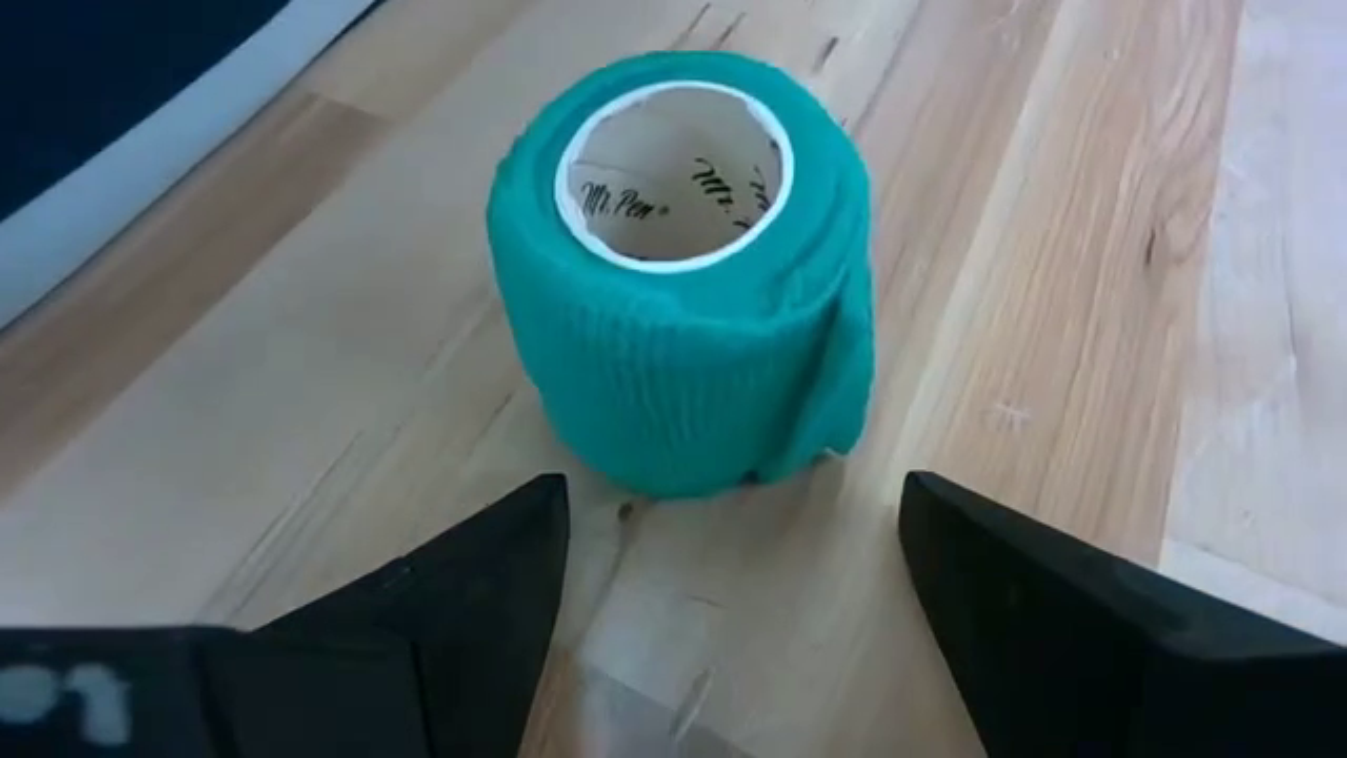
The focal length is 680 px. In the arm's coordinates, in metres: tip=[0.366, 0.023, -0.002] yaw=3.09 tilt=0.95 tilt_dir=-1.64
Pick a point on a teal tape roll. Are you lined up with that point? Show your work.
Teal tape roll: pixel (685, 274)
Going straight down, the gripper lands at: (741, 505)
Gap right in the picture: about -0.010 m
Gap up in the picture: about 0.003 m
Picture right, in the arm's axes = (cos(yaw), sin(yaw)) = (cos(3.09), sin(3.09)) = (-0.999, 0.052)
Picture up, in the arm's axes = (-sin(yaw), cos(yaw)) = (-0.052, -0.999)
Move = gap right * picture right + gap up * picture up = -0.010 * (-0.999, 0.052) + 0.003 * (-0.052, -0.999) = (0.010, -0.004) m
New position = tip + move = (0.366, 0.023) + (0.010, -0.004) = (0.376, 0.019) m
Distance to move = sqrt(0.010^2 + (-0.004)^2) = 0.011 m
Lined up (within 0.02 m)? 0.011 < 0.02, so yes
